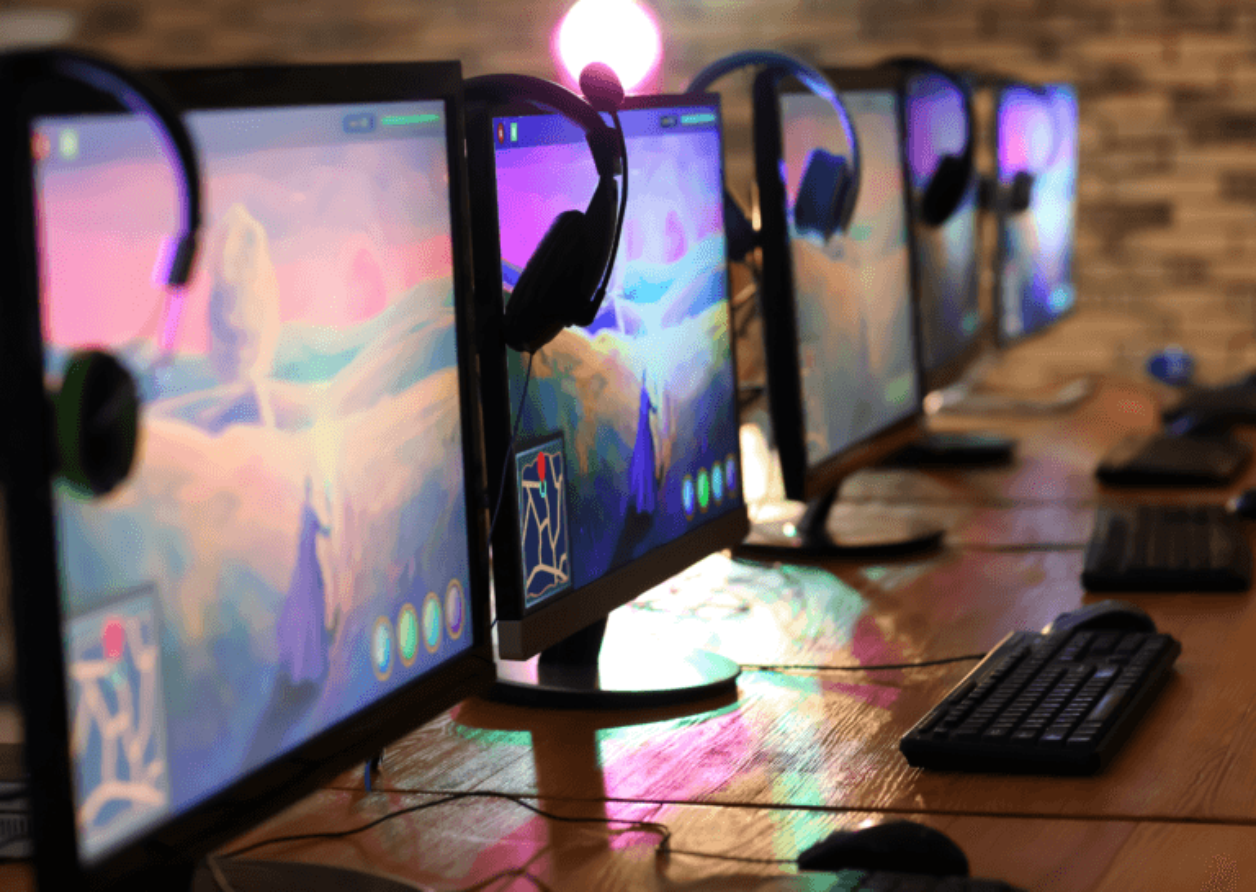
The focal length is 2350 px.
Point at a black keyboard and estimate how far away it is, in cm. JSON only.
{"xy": [1045, 702], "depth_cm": 145.4}
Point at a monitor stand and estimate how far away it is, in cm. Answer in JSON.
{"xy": [610, 676], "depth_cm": 154.3}
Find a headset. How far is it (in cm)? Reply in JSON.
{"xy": [571, 233], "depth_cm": 136.6}
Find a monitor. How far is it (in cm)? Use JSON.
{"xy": [610, 375], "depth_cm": 145.9}
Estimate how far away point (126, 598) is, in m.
1.055
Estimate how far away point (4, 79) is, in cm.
100.0
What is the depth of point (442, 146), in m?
1.285
